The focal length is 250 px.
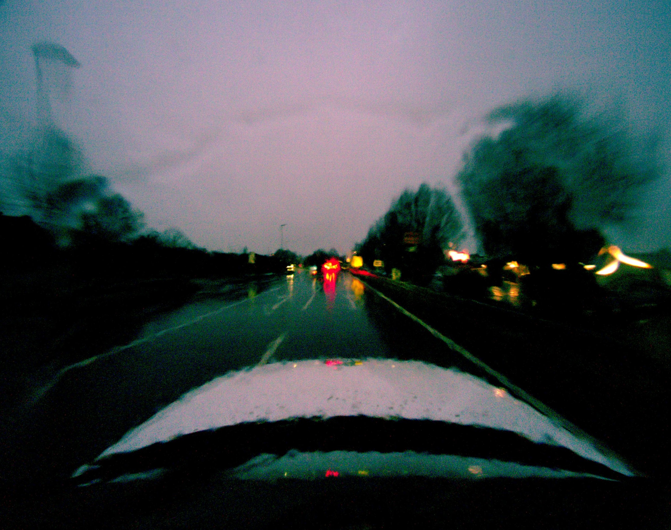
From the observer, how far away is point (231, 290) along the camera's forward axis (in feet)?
107

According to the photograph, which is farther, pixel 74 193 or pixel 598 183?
pixel 74 193

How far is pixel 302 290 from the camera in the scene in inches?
1305

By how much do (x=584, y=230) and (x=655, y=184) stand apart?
1772 mm

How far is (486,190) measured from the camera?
7.62 metres

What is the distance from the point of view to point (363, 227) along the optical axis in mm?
46081

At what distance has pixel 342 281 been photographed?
53684 mm

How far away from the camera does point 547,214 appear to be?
762 centimetres

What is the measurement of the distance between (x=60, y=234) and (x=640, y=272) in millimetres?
56026

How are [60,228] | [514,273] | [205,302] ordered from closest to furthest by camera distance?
[514,273] → [60,228] → [205,302]

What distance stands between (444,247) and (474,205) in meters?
12.0

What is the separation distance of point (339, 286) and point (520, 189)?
188 ft

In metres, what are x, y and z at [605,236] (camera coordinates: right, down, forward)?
(7.19, -0.73, 6.80)

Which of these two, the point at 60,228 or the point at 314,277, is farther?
the point at 314,277

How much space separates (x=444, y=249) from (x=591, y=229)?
11426mm

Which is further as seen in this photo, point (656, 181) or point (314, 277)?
point (314, 277)

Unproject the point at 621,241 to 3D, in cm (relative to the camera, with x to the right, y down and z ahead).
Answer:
(765, -58, 683)

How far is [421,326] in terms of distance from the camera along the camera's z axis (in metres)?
6.36

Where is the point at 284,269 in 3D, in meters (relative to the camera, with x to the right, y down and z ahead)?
(-10.21, 1.05, 46.27)

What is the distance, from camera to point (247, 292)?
35.3 m

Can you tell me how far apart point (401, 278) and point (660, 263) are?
133ft

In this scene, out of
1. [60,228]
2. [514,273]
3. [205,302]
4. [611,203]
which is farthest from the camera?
[205,302]

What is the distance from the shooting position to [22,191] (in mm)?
9580
